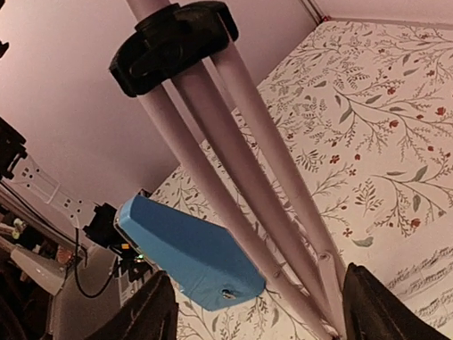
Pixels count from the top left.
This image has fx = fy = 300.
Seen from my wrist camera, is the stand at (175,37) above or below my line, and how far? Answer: 70 mm up
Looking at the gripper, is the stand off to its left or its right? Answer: Left
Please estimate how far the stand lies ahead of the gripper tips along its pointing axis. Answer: 67 mm
